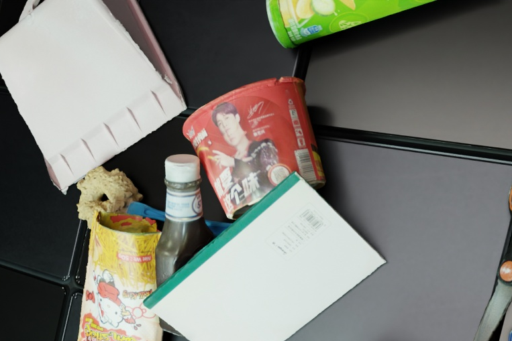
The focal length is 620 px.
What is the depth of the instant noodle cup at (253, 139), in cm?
64.4
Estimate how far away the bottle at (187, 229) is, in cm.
66.6
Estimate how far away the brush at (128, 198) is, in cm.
74.8
